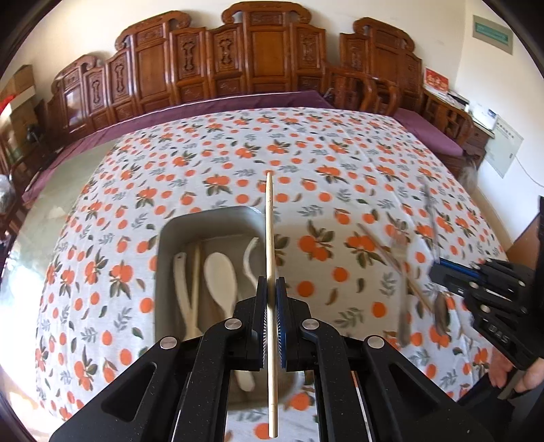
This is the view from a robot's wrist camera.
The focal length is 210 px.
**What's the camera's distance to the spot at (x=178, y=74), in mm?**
roughly 885 mm

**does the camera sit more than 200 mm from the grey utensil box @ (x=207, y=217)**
yes

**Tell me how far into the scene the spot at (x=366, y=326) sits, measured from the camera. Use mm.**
roughly 205 mm

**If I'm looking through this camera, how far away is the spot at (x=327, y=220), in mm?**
roughly 300 mm

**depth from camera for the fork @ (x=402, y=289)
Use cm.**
roughly 23.1 cm

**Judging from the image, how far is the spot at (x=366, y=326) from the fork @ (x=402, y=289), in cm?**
roughly 7.6 cm

